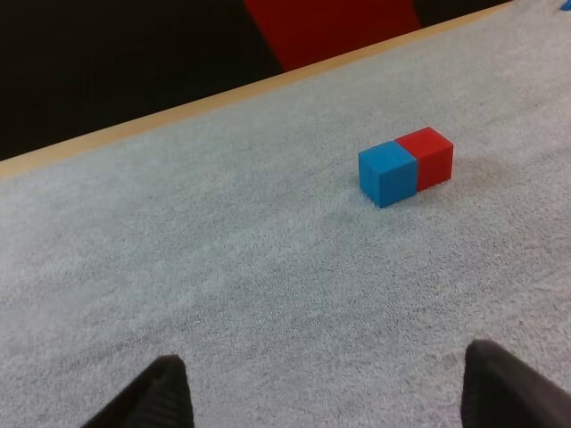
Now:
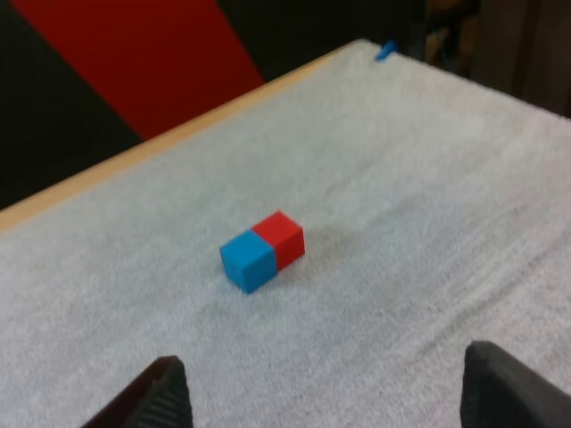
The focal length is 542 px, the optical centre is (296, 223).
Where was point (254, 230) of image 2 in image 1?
[399, 142]
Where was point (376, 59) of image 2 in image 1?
[562, 7]
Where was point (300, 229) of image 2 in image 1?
[450, 147]
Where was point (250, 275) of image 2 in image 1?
[386, 185]
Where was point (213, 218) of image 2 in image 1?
[356, 137]
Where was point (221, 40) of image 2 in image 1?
out of view
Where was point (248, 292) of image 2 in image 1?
[381, 207]
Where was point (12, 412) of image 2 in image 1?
[135, 272]
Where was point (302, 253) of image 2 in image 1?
[447, 179]
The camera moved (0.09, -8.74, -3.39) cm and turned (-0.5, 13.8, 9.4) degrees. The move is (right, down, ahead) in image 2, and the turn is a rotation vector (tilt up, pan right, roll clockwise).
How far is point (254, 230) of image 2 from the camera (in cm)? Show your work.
In image 1: (399, 142)
Lens distortion: small
With the camera's turn undone = (399, 142) rotated by (0.5, -13.8, -9.4) degrees = (253, 133)
Parallax in y = 133 - 230 = -97 px
Pixels from centre = 133 - 223 = -90 px
Depth = (focal length · move down - pixels from centre · move ahead) / parallax = (542 · (-8.74) - (-90) · (-3.39)) / (-97) = (-4737.08 - 305.1) / (-97) = -5042.18 / (-97) = 52.0 cm
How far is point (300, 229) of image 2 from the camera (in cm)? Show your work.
In image 1: (450, 147)
Lens distortion: small
With the camera's turn undone = (450, 147) rotated by (0.5, -13.8, -9.4) degrees = (302, 132)
Parallax in y = 132 - 229 = -97 px
Pixels from centre = 132 - 223 = -91 px
Depth = (focal length · move down - pixels from centre · move ahead) / parallax = (542 · (-8.74) - (-91) · (-3.39)) / (-97) = (-4737.08 - 308.49) / (-97) = -5045.57 / (-97) = 52.0 cm
